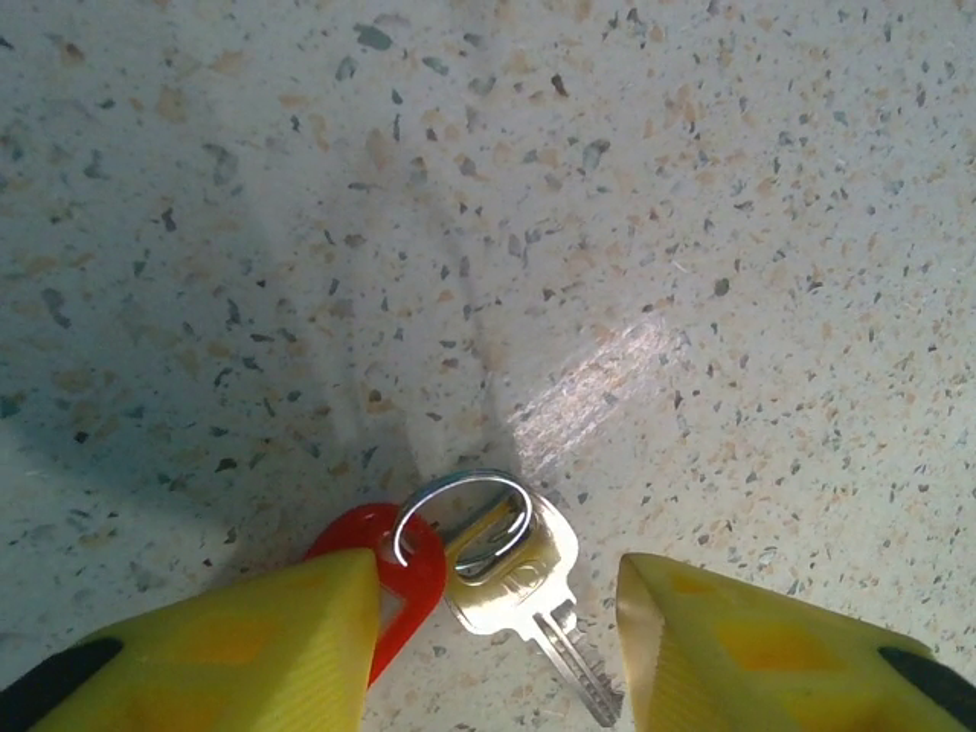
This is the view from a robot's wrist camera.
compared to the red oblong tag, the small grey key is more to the right in this shot.
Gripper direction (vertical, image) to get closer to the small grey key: down.
